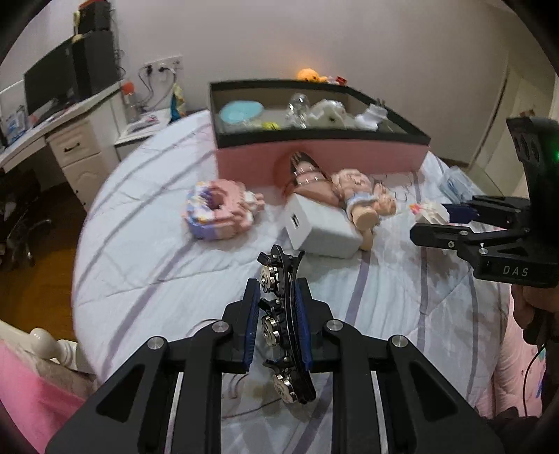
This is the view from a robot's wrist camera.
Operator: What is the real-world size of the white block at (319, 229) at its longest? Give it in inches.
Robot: That's around 2.4 inches.
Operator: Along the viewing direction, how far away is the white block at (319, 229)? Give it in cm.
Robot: Looks like 13.2 centimeters.
